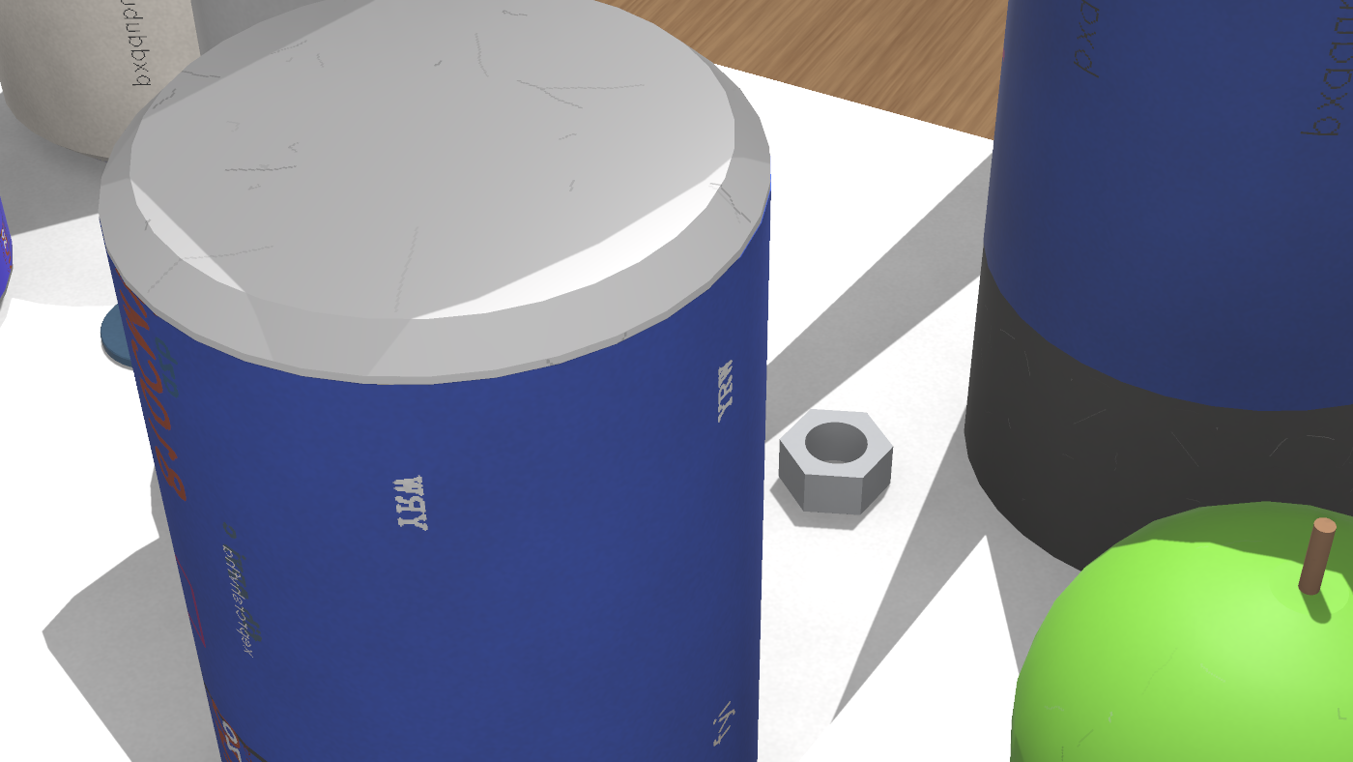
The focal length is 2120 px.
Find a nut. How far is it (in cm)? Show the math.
Location: (835, 444)
Edge pixels: (779, 458), (891, 465)
Apparent size = √((891 − 779)² + (465 − 458)²) = 112 px
True size ≈ 1.8 cm
Distance = focal length × true size ÷ apparent size = 2120 × 1.8 ÷ 112 = 34.1 cm
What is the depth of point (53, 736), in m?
0.310
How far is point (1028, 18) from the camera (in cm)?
29.5
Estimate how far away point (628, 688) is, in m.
0.245
